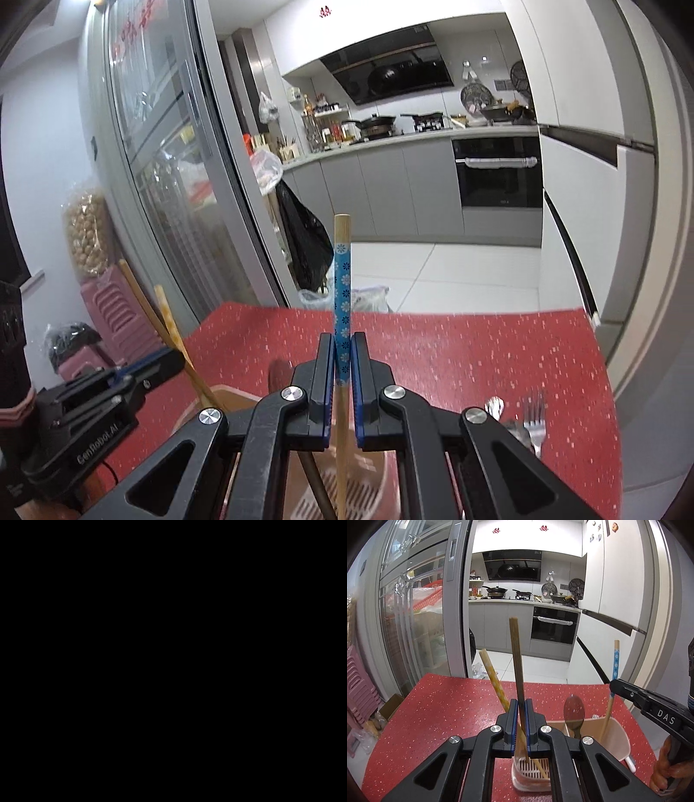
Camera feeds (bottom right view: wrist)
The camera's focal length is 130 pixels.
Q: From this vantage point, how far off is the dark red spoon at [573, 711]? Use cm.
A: 16.7 cm
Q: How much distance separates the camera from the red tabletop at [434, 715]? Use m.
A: 0.289 m
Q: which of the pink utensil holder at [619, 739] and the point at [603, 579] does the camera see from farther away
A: The point at [603, 579]
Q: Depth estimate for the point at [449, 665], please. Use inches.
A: 17.8 in
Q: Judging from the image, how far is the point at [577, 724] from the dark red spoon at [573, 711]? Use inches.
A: 0.8 in
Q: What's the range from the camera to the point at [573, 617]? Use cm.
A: 159.9 cm
